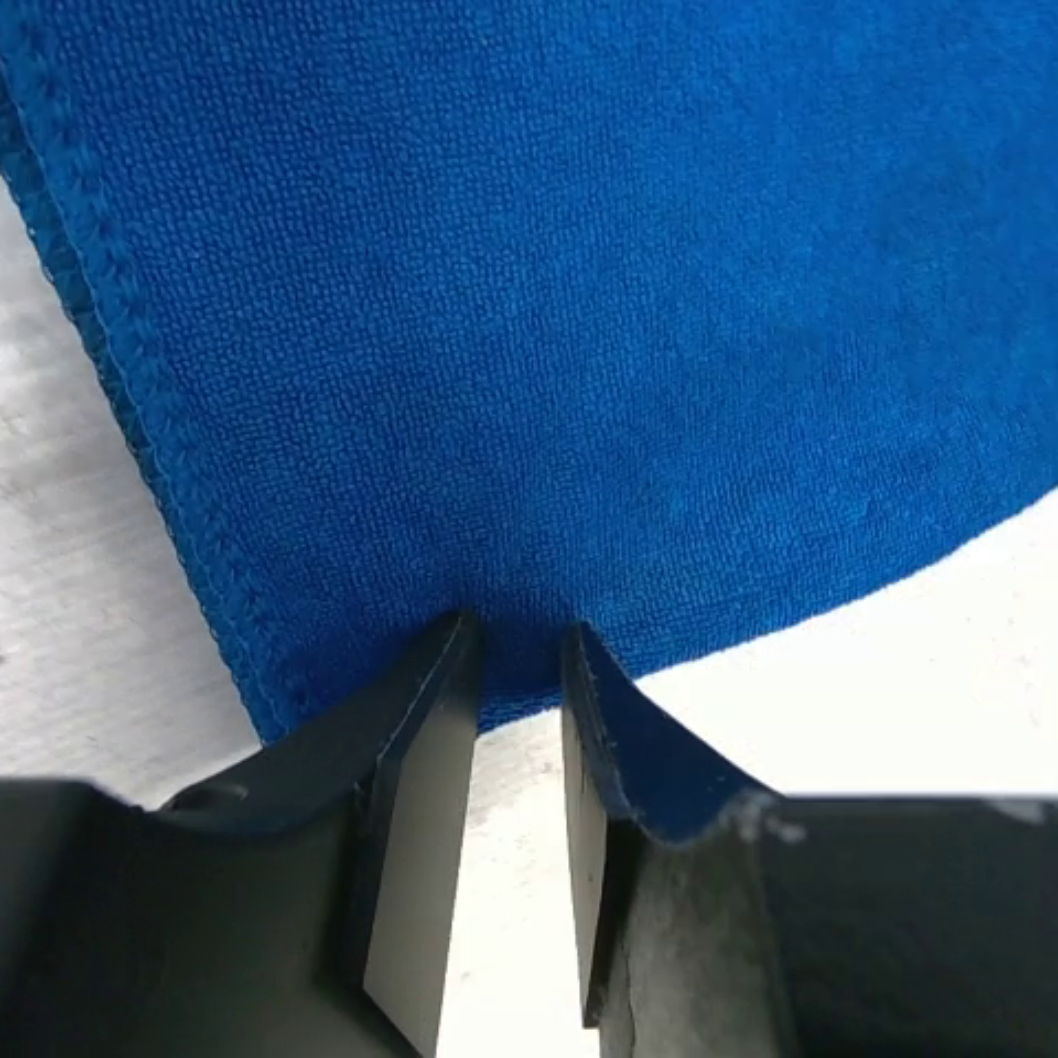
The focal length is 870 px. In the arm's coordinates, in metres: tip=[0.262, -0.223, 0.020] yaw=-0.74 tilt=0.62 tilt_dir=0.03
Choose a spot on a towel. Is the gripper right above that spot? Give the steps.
Towel: at (616, 331)
Spot straight below the gripper: (513, 636)
Gap right in the picture ≈ 0.018 m
Gap up in the picture ≈ 0.050 m
Picture right, in the arm's axes = (cos(yaw), sin(yaw)) = (cos(-0.74), sin(-0.74)) = (0.738, -0.674)
Picture up, in the arm's axes = (-sin(yaw), cos(yaw)) = (0.674, 0.738)
Move = gap right · picture right + gap up · picture up = 0.018 · (0.738, -0.674) + 0.050 · (0.674, 0.738) = (0.047, 0.025) m
Target = tip + move = (0.262, -0.223) + (0.047, 0.025) = (0.309, -0.198) m
Distance to move = √(0.047² + 0.025²) = 0.053 m
Lined up (within 0.02 m)? 0.053 ≥ 0.02, so no
